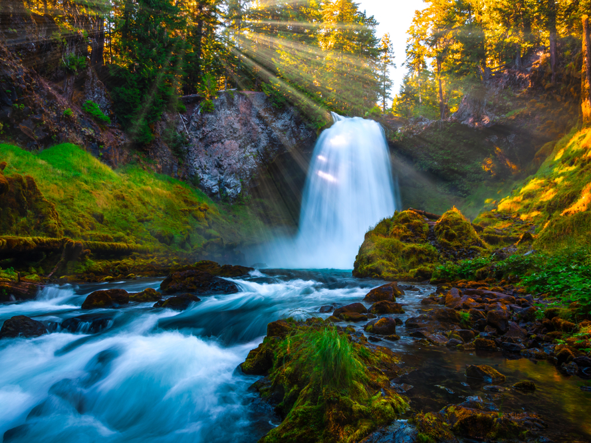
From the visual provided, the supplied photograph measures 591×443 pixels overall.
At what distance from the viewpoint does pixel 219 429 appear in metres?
3.11

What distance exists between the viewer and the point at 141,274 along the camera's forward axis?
12.0m

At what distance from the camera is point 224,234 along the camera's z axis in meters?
20.1

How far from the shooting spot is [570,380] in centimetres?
329

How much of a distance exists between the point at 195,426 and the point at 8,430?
203cm

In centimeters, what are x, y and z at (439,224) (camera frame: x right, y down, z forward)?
(569, 10, 1291)

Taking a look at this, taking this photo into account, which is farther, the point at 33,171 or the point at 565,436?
the point at 33,171

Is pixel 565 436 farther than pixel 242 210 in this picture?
No

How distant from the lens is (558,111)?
18830 millimetres

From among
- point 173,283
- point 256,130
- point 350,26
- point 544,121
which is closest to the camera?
point 173,283

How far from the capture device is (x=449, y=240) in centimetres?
1200

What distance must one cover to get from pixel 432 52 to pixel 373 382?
30.8 metres

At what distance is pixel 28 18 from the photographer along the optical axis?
48.5 feet

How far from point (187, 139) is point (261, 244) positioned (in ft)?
30.2

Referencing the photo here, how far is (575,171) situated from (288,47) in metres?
23.2

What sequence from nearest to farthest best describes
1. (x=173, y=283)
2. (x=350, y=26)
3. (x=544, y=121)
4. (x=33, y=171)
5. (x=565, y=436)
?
(x=565, y=436) < (x=173, y=283) < (x=33, y=171) < (x=544, y=121) < (x=350, y=26)

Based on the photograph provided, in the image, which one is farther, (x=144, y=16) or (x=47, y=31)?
(x=144, y=16)

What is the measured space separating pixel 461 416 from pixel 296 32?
32.6 meters

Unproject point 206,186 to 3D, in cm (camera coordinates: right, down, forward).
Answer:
(-635, -246, 2233)

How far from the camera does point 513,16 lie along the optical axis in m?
20.3

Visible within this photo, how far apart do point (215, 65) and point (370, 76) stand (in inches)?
577

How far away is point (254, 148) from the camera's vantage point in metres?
24.0

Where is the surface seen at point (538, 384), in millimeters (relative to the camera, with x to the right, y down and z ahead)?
(2351, 1583, 3182)
